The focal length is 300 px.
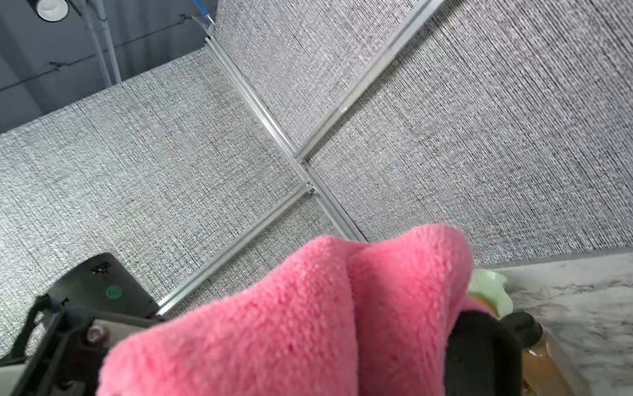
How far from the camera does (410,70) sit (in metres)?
0.590

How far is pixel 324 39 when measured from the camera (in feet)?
2.244

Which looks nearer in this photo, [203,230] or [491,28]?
[491,28]

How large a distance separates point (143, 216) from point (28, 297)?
0.273 m

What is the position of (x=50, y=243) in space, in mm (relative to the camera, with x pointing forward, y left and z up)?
(643, 611, -97)

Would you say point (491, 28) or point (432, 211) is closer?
point (491, 28)

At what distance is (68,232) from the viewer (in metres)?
0.662

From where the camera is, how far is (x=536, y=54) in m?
0.451

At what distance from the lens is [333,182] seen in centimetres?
93.8

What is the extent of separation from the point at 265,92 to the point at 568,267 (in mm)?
829

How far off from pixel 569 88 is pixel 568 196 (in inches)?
6.66

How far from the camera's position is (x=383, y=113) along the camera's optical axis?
68.3 centimetres

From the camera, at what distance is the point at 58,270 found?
636 mm

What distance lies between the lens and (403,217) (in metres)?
0.811

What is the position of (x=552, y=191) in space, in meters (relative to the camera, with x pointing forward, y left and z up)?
(0.530, -0.399, 0.009)

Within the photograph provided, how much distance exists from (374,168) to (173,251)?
0.559 metres

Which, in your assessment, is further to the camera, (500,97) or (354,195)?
(354,195)
